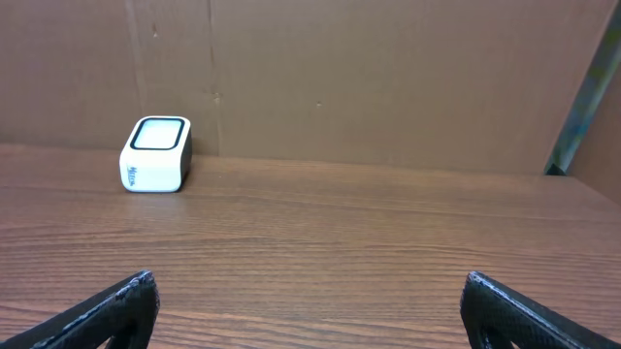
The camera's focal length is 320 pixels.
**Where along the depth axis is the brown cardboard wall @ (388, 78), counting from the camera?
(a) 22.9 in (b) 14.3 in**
(a)

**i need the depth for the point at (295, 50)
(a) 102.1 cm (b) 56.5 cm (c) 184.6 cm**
(b)

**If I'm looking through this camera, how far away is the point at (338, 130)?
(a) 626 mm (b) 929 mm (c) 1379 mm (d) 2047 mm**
(a)

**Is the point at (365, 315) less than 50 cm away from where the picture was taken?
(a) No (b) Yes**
(b)

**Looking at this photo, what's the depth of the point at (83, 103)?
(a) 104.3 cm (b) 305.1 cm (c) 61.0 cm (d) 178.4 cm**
(c)

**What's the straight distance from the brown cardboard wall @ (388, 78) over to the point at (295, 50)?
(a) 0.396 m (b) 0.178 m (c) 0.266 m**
(b)

